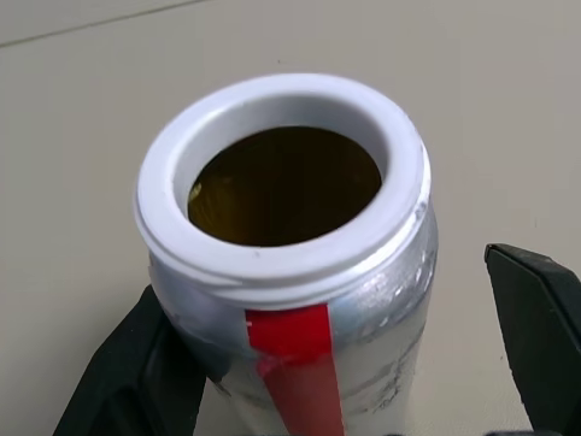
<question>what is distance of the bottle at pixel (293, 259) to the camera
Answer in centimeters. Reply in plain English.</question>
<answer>Looking through the camera, the bottle at pixel (293, 259) is about 7.1 centimetres away.</answer>
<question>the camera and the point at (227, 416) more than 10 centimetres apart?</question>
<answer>Yes</answer>
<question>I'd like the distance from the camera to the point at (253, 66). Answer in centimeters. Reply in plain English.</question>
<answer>From the lens, the point at (253, 66) is about 33.3 centimetres away.</answer>
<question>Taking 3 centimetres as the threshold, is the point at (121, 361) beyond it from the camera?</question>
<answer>Yes</answer>
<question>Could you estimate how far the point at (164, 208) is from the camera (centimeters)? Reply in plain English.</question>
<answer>From where the picture was taken, the point at (164, 208) is about 8.1 centimetres away.</answer>
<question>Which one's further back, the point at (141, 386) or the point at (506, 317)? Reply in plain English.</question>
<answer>Between the point at (141, 386) and the point at (506, 317), the greater distance from the camera belongs to the point at (506, 317).</answer>
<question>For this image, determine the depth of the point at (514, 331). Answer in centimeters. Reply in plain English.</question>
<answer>The depth of the point at (514, 331) is 10.3 centimetres.</answer>
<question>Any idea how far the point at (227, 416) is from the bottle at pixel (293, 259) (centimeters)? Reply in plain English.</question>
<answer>The distance from the point at (227, 416) to the bottle at pixel (293, 259) is 13.2 centimetres.</answer>
